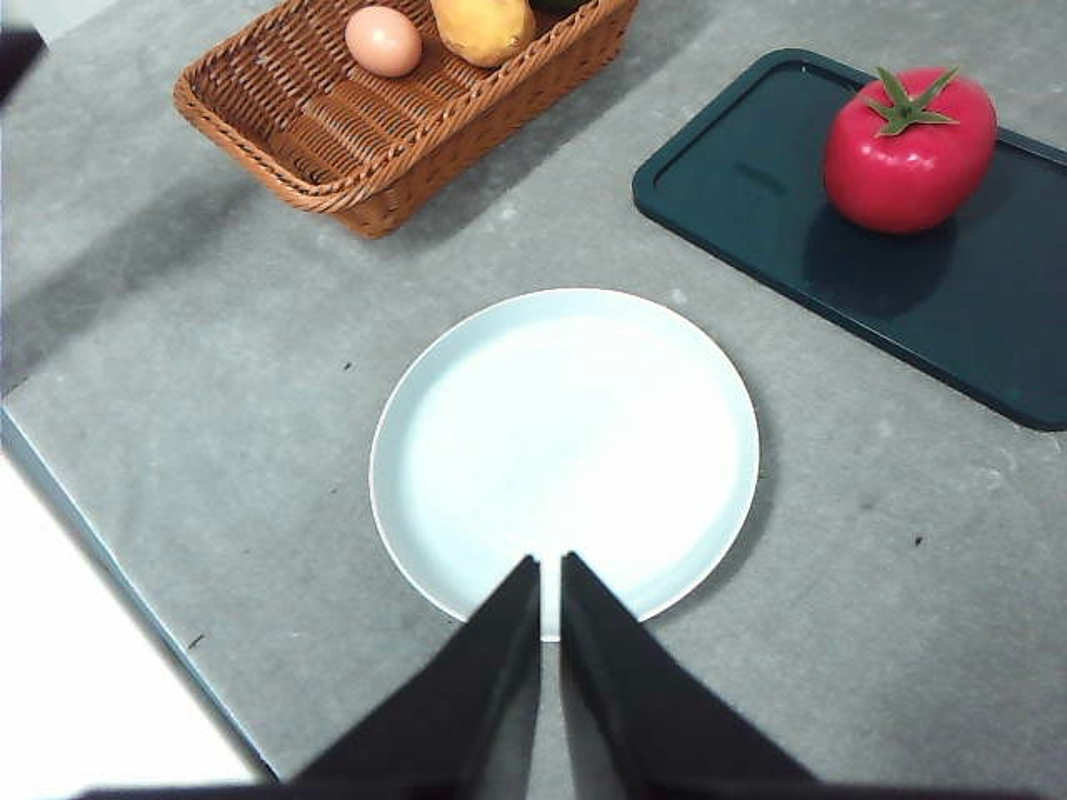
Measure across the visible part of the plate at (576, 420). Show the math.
Actual size ~ 18.3 cm
Edges: (371, 505), (754, 418)
Size in pixels = sqrt((754 - 371)**2 + (505 - 418)**2) = 393 px
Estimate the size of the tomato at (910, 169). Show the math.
Actual size ~ 8.0 cm
Edges: (910, 70), (910, 232)
Size in pixels = 232 - 70 = 162 px
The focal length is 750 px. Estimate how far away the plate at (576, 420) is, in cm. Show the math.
Distance = focal length * actual size / size in pixels = 750 * 18.3 / 393 = 34.9 cm
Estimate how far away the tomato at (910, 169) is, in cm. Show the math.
Distance = focal length * actual size / size in pixels = 750 * 8.0 / 162 = 37.0 cm
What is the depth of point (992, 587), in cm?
31.0
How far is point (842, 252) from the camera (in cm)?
40.3
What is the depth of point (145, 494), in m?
0.40
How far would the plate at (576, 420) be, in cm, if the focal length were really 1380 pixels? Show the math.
Distance = focal length * actual size / size in pixels = 1380 * 18.3 / 393 = 64.3 cm
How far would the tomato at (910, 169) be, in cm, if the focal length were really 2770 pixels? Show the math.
Distance = focal length * actual size / size in pixels = 2770 * 8.0 / 162 = 136.8 cm
